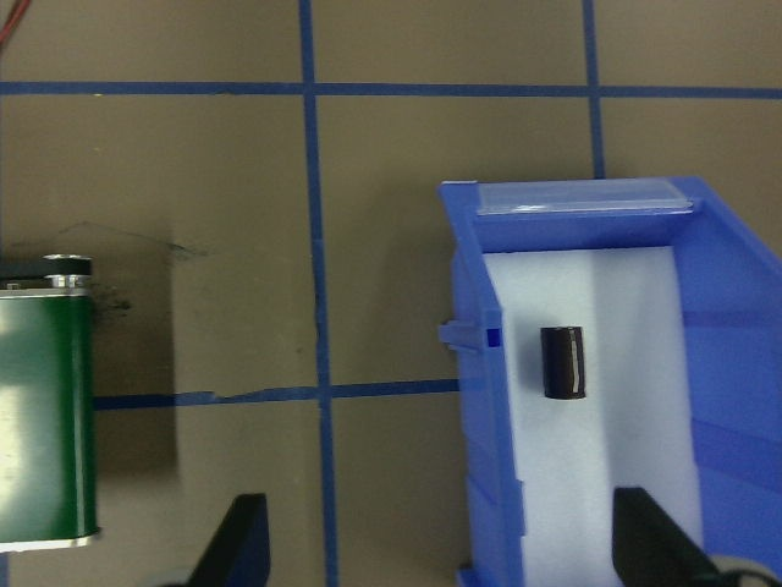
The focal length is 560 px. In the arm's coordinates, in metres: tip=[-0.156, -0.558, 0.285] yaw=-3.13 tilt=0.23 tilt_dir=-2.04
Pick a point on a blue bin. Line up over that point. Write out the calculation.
Blue bin: at (728, 274)
Going straight down, the gripper lands at: (373, 407)
Gap right in the image ≈ 0.255 m
Gap up in the image ≈ 0.094 m
Image right, in the arm's axes = (cos(yaw), sin(yaw)) = (cos(-3.13), sin(-3.13)) = (-1.000, -0.012)
Image up, in the arm's axes = (-sin(yaw), cos(yaw)) = (0.012, -1.000)
Move = gap right * image right + gap up * image up = 0.255 * (-1.000, -0.012) + 0.094 * (0.012, -1.000) = (-0.254, -0.097) m
Target = tip + move = (-0.156, -0.558) + (-0.254, -0.097) = (-0.410, -0.655) m
Length of the move = sqrt((-0.254)^2 + (-0.097)^2) = 0.272 m
Lined up to begin with (within 0.02 m)? 0.272 >= 0.02, so no
